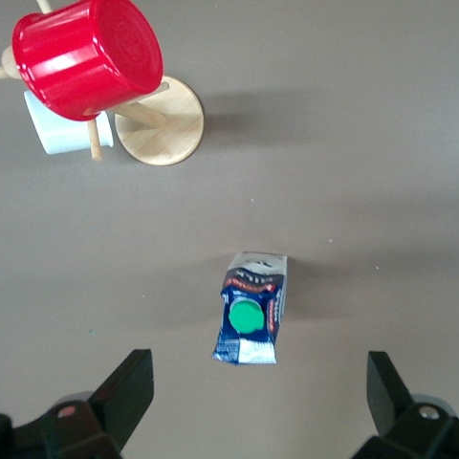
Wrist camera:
Which side of the green cap near (247,317), left or right from the camera's view, is nearer to the red cup for a hand to reach in?
a) left
b) right
-> a
To tow the red cup further from the centre of the photo, which side of it should the rope be tied to, left or right?
a) left
b) right
-> a
To make the red cup as far from the camera as the green cap near (247,317), which way would the red cup need to move, away from the camera or toward the camera?
a) away from the camera
b) toward the camera
-> a
Would the camera flash's light be weaker by the time it reached the red cup than at the green cap near (247,317)?
a) yes
b) no
-> b
If this photo were flipped upside down, would the green cap near (247,317) appear above the red cup?
a) yes
b) no
-> a
